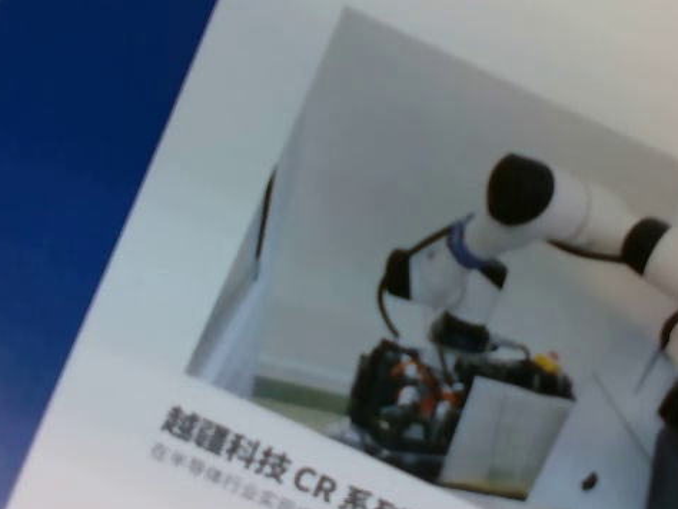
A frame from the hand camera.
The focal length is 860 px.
Compute the depth of the surface at (346, 113) in camera coordinates. About 12.5 cm.
Tell me if the surface at (519, 405) is beyond 30 cm from the camera. True or false? False.
Can you tell how far the surface at (605, 110) is from the camera? About 12.1 cm.
Say the depth of the surface at (371, 386). About 12.7 cm.
